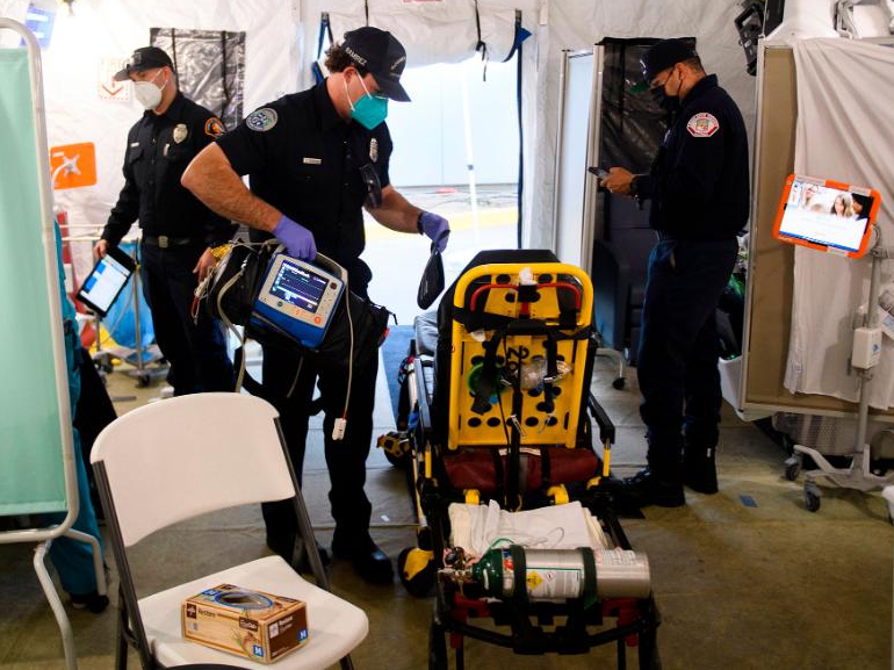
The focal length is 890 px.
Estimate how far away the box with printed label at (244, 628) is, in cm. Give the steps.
Edges: (180, 609), (308, 638)
Actual size ~ 25.5 cm
Apparent size = sqrt((308 - 180)**2 + (638 - 609)**2) = 131 px
Distance = focal length * actual size / apparent size = 890 * 25.5 / 131 = 173.2 cm
